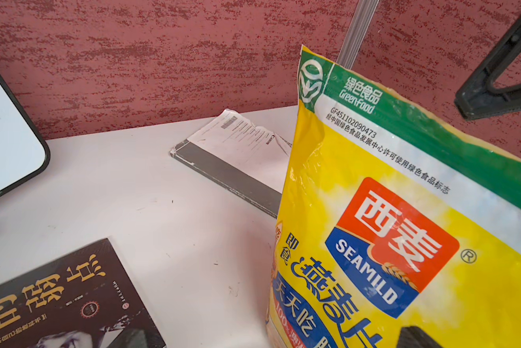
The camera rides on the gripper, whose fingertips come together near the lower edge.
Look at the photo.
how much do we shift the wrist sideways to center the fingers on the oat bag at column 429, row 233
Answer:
8.0 cm to the right.
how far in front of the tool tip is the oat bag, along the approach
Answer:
Around 4.9 cm to go.
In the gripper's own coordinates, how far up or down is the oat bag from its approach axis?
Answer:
Shift 0.8 cm up to line up.
